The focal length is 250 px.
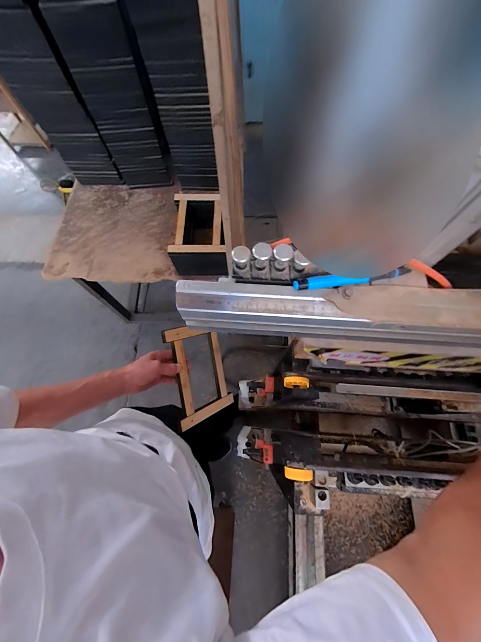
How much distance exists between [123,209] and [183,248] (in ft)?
1.728

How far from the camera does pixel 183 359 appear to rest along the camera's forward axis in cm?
60.6

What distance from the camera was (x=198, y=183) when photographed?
111.6 centimetres

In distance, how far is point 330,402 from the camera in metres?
0.922

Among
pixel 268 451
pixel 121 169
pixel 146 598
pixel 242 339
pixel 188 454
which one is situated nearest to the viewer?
pixel 146 598

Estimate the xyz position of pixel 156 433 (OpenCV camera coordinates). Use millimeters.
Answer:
(-163, 218, 493)

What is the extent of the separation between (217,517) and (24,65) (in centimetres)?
175.2

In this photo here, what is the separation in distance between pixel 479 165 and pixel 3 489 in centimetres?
38.6

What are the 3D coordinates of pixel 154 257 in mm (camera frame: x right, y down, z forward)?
(-339, -251, 996)

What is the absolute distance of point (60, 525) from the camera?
0.175 m

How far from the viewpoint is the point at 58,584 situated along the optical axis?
14.3 cm

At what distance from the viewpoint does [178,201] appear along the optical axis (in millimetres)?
893

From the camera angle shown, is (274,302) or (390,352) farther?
(390,352)

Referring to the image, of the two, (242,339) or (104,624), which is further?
(242,339)

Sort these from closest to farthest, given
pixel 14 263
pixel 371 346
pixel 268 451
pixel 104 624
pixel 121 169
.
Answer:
pixel 104 624
pixel 371 346
pixel 268 451
pixel 121 169
pixel 14 263

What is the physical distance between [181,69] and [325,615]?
1.132m

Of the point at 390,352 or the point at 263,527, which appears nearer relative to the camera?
the point at 390,352

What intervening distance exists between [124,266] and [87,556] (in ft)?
3.094

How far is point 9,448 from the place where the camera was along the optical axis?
22.2 cm

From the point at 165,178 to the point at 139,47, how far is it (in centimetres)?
43.6

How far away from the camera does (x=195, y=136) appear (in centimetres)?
92.1

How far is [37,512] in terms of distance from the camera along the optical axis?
172mm

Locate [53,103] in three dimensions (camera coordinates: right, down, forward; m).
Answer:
(-0.669, -0.776, 0.905)
